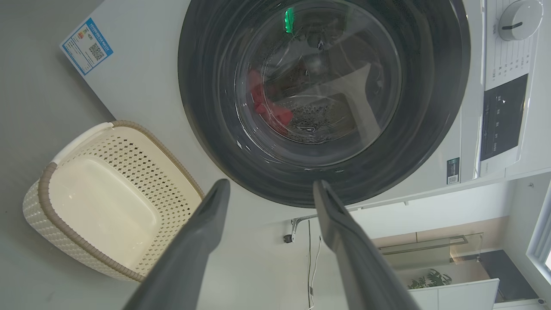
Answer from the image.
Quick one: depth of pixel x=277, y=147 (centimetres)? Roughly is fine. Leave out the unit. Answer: 44
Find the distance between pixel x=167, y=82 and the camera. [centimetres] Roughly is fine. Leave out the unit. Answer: 37
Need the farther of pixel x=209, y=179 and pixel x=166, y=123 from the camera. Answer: pixel x=209, y=179
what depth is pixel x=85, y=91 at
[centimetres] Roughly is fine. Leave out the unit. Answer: 40
